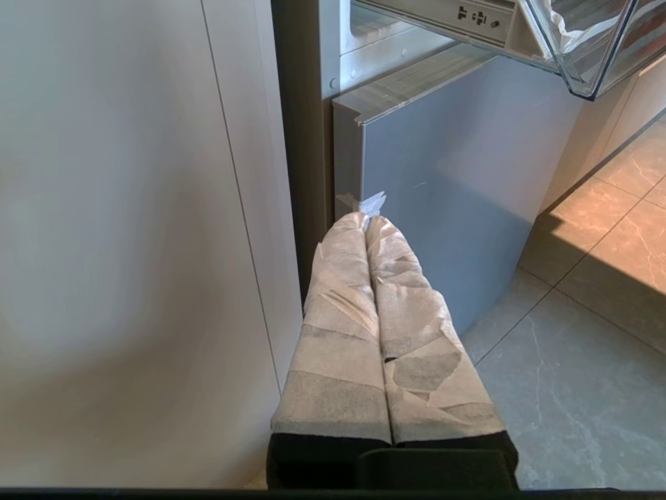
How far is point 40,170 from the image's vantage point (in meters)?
0.343

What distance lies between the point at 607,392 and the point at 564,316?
227mm

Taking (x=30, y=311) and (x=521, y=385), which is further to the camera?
(x=521, y=385)

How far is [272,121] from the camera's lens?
0.481m

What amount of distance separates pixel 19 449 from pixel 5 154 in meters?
0.342

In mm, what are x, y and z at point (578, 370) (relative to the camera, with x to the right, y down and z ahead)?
(604, 297, 1138)

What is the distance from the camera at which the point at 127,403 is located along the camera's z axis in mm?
560

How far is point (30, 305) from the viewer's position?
1.307 feet

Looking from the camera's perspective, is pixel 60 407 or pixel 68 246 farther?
pixel 60 407

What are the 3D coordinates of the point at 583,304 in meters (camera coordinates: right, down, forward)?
(0.690, 0.150, 1.281)

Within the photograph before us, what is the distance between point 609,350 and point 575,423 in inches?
9.72

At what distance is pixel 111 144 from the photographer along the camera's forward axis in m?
0.370

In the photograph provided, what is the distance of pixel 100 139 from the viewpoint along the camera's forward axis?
0.362 meters

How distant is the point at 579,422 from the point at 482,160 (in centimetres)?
72.2

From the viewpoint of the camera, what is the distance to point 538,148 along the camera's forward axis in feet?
2.724

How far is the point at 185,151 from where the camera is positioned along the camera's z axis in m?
0.424

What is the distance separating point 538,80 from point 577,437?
788mm

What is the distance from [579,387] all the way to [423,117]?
2.971ft

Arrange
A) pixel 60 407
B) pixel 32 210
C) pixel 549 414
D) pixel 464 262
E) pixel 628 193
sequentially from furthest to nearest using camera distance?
pixel 628 193, pixel 549 414, pixel 464 262, pixel 60 407, pixel 32 210

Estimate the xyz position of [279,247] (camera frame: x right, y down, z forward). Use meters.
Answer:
(-0.072, -0.004, 0.600)

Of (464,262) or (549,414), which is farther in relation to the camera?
(549,414)

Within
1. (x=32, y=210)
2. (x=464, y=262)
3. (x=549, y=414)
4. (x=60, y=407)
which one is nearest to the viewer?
(x=32, y=210)

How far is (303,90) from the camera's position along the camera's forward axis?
49.2cm
